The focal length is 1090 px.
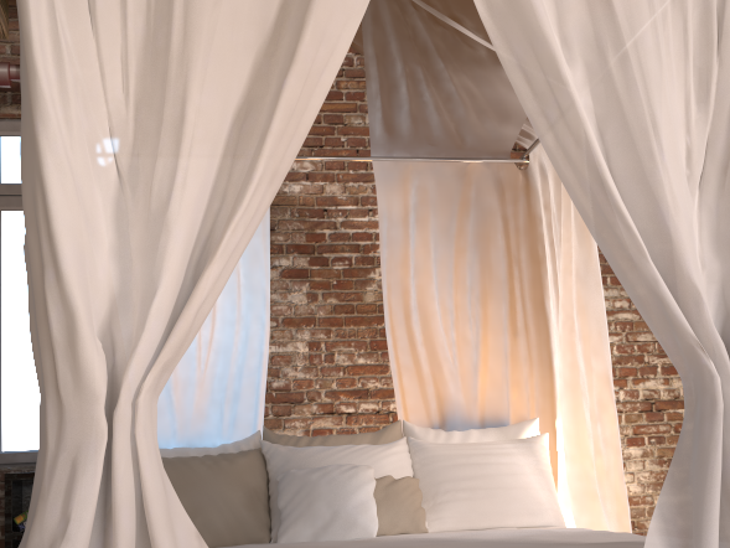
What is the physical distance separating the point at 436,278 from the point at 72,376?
2631 mm

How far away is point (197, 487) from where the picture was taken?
163 inches

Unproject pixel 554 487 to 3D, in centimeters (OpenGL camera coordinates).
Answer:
(77, -87, -434)

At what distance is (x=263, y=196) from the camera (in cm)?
243

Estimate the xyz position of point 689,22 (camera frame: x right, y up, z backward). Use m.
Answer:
(0.79, 0.61, -2.64)

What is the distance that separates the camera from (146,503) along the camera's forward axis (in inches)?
88.0

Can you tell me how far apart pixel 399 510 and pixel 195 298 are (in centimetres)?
200

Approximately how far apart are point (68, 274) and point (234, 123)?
498mm

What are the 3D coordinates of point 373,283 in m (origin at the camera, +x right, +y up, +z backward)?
(0.05, -0.05, -6.00)

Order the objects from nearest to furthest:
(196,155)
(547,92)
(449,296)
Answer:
(196,155), (547,92), (449,296)

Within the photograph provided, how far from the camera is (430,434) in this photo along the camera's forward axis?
4551 millimetres

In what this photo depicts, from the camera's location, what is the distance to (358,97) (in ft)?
20.3

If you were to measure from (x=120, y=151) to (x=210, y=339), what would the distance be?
2.17 metres

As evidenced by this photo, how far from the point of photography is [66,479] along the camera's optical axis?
87.5 inches

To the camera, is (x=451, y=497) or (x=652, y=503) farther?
(x=652, y=503)

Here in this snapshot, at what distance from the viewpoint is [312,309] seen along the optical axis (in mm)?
5929

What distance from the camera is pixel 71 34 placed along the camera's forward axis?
2.40m

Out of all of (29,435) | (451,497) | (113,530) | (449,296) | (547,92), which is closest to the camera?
(113,530)

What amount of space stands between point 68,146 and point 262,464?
7.30 ft

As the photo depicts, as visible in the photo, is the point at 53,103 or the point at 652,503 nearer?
the point at 53,103

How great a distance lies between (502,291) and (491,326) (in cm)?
17

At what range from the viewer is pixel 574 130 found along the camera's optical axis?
2.51 metres

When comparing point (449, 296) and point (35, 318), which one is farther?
point (449, 296)
